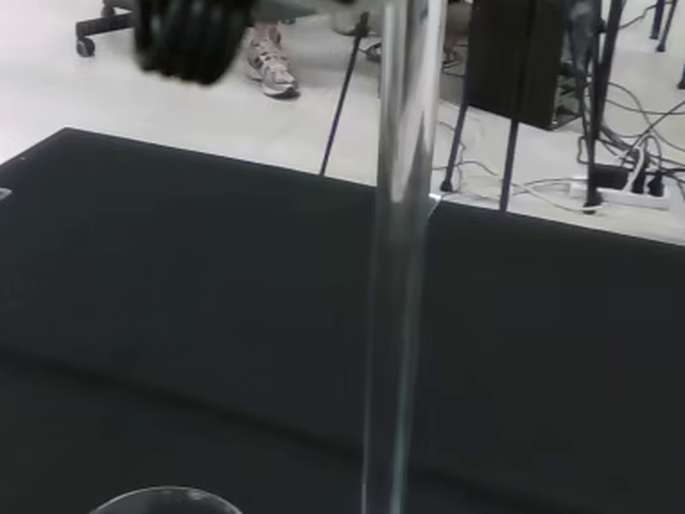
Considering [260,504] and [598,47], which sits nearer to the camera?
[260,504]

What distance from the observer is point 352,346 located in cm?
69.6

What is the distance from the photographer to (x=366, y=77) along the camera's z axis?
3444 millimetres

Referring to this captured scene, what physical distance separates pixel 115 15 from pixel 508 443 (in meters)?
3.32

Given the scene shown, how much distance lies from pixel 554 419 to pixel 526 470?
0.05 m

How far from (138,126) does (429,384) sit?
2.41 meters

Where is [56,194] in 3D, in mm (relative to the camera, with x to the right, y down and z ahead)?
(-229, -50, 864)

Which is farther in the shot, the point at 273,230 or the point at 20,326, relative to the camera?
the point at 273,230

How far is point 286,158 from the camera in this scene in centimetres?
282.7

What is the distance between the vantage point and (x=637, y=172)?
9.308 ft

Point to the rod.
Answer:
[400,341]

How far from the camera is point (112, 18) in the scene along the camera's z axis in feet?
11.71

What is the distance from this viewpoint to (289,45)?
3.66 meters

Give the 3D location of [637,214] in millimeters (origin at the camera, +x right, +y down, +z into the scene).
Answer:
(709, -106, 2704)

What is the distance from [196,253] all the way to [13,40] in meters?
3.00

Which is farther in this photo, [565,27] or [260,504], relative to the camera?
[565,27]

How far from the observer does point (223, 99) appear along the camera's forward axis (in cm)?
316.9

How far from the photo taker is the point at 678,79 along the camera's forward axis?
141.03 inches
